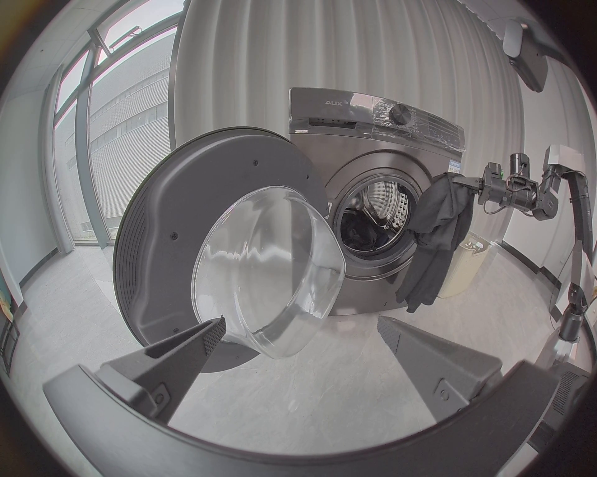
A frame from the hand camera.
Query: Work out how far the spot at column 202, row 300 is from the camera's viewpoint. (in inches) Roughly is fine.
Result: Roughly 7 inches from the viewpoint.
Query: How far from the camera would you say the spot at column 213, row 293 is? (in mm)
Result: 186 millimetres.
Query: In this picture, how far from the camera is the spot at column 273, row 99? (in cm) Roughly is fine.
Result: Roughly 70 centimetres from the viewpoint.
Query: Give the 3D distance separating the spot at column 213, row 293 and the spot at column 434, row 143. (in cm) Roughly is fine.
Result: Looks like 66 centimetres.
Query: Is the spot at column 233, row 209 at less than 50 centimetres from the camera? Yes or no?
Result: Yes
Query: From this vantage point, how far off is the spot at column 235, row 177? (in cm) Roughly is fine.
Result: About 17 centimetres.
